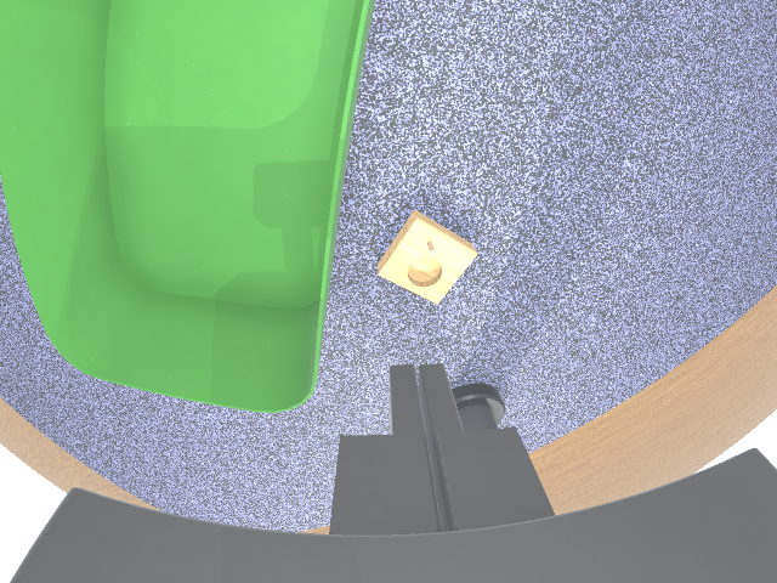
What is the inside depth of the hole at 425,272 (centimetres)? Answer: 1 centimeter
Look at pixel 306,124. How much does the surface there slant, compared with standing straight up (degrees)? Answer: 90 deg
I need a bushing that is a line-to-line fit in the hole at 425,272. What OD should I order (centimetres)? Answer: 3 centimeters
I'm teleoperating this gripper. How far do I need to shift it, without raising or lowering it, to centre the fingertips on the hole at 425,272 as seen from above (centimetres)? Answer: 8 centimeters
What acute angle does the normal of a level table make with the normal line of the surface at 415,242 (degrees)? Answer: 0 deg
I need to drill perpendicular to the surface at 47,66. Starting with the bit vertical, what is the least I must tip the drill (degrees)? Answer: 90 deg
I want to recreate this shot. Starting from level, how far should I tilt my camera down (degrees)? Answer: 57 deg
